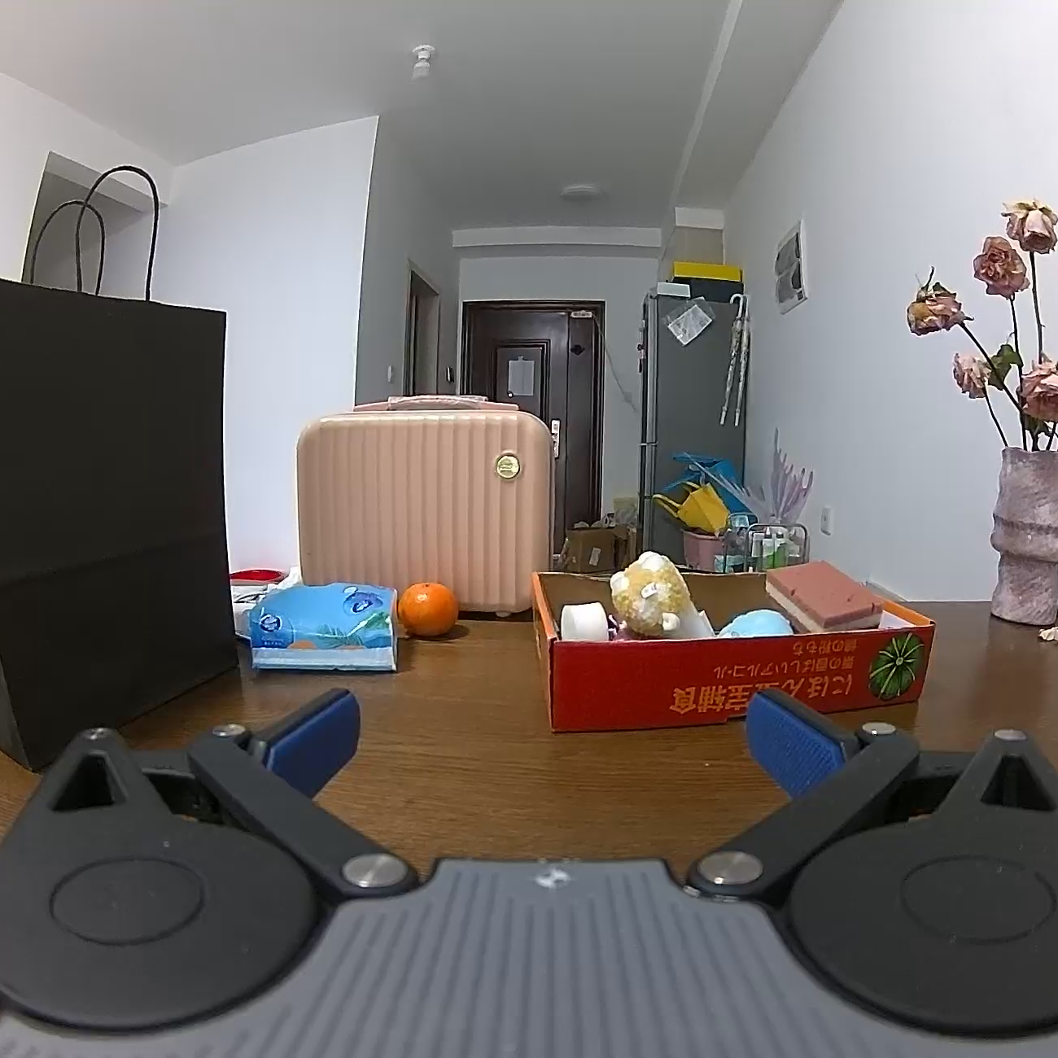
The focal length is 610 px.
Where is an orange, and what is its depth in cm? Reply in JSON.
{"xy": [430, 609], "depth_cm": 61.7}
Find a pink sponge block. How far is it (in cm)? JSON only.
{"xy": [824, 599], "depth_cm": 49.3}
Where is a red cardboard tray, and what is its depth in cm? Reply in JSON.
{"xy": [731, 688], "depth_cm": 42.6}
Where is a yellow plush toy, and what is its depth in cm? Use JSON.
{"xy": [649, 591], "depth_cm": 44.4}
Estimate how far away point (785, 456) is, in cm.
250.1
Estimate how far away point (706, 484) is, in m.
2.89
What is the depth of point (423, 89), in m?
2.31
